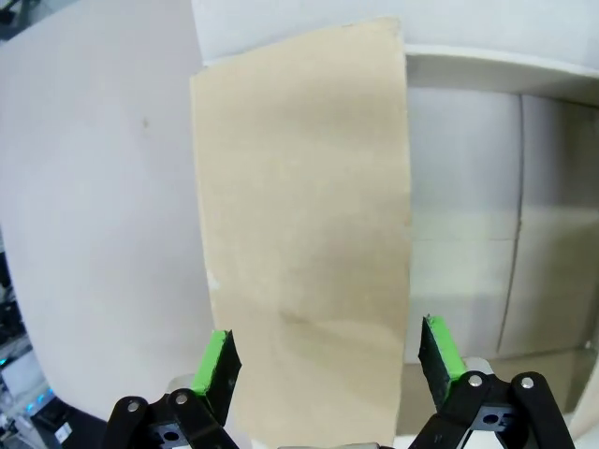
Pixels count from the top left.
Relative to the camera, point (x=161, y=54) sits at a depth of 27.5 centimetres.
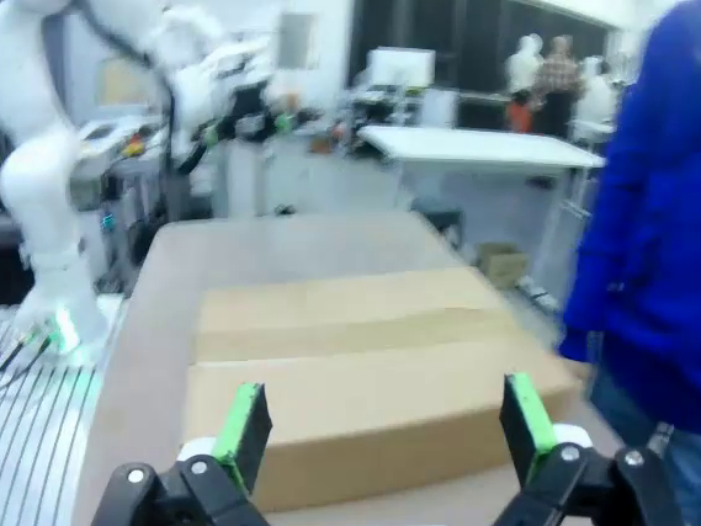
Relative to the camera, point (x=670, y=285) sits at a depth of 46.2 centimetres.
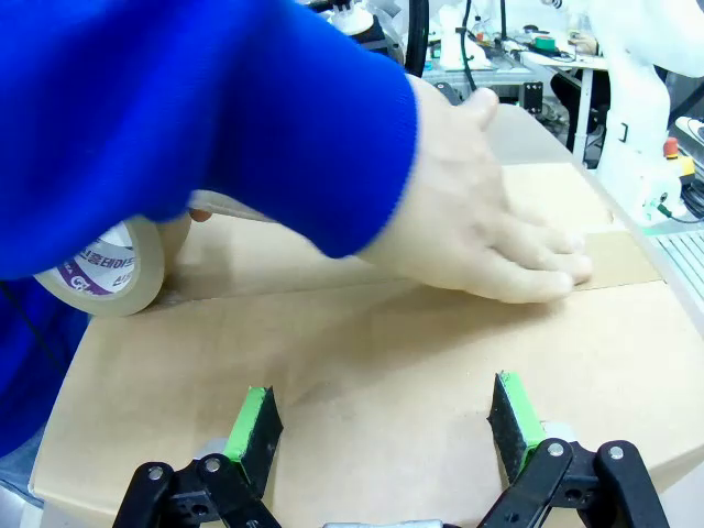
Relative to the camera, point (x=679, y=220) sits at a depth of 56.3 centimetres.
